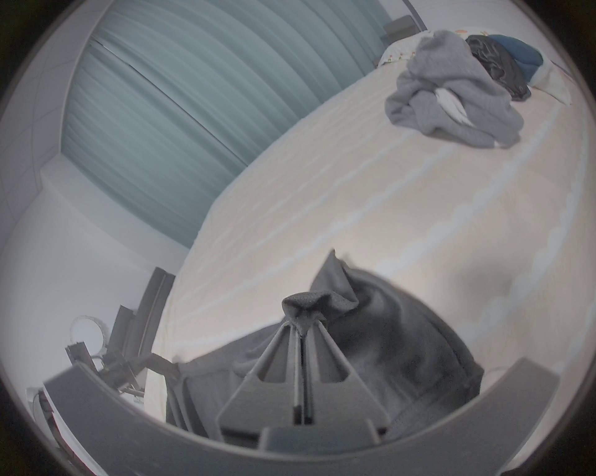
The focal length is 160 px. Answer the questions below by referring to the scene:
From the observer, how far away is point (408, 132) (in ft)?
0.630

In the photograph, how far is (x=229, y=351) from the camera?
0.190 m

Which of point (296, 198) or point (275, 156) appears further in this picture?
point (275, 156)

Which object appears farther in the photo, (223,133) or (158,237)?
(158,237)

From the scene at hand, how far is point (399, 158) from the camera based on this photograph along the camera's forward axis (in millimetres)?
181

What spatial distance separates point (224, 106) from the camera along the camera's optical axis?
896 millimetres

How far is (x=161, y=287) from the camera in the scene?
1586mm

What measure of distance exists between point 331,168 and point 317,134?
26.1 cm

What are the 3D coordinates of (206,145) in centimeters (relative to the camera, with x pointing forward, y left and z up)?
(111.8, 74.9, 76.8)

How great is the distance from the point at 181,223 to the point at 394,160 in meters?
2.275

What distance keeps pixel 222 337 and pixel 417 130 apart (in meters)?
0.451

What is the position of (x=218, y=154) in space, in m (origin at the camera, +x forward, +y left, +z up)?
(1.199, 0.665, 0.708)

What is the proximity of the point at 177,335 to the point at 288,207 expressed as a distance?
1.582ft

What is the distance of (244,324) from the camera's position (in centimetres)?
21.0

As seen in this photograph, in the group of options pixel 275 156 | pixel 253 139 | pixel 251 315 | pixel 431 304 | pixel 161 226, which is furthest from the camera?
pixel 161 226

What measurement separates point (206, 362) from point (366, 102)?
0.714 m

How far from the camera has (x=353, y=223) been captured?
18.1cm

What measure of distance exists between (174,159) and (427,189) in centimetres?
175.6

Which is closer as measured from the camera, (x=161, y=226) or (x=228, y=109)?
(x=228, y=109)

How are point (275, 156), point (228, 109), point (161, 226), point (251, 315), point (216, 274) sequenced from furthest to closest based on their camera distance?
point (161, 226) → point (228, 109) → point (275, 156) → point (216, 274) → point (251, 315)

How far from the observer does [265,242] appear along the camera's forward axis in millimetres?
289

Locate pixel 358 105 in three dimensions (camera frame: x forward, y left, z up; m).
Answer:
(0.379, -0.185, 0.395)

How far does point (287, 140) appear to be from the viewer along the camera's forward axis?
670mm
